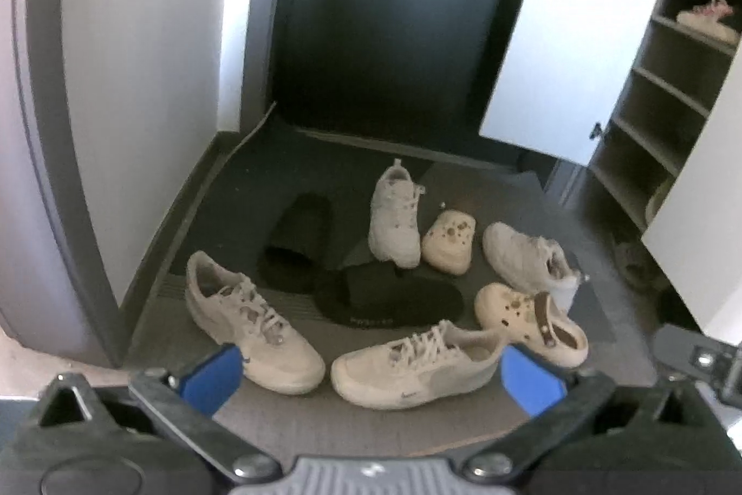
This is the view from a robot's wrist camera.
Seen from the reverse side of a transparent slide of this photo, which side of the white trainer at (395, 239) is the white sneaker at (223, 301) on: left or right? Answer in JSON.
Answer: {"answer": "right"}
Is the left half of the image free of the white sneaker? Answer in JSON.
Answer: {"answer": "no"}
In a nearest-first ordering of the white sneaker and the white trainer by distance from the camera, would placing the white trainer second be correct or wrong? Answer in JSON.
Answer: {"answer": "correct"}
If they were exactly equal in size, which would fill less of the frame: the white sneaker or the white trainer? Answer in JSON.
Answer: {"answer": "the white trainer"}
